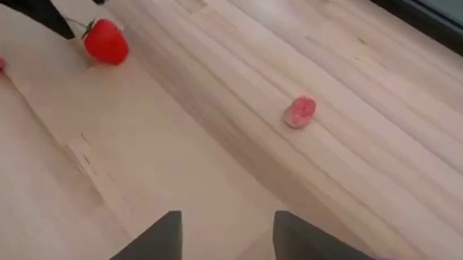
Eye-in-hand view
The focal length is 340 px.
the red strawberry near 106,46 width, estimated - 3.9 centimeters
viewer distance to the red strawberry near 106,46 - 34.2 centimeters
